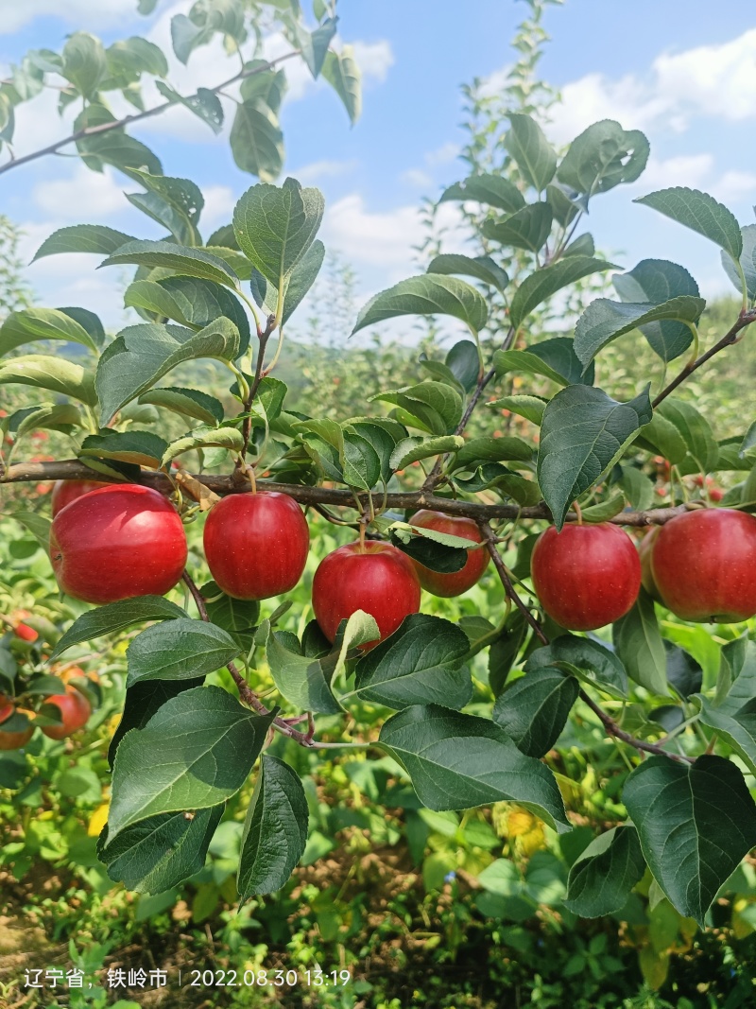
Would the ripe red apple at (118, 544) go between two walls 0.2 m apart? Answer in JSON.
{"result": true}
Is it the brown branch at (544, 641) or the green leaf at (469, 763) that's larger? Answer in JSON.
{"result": "brown branch"}
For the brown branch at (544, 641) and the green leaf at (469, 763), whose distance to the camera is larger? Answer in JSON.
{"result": "brown branch"}
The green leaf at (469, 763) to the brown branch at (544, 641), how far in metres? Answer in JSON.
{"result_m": 0.134}
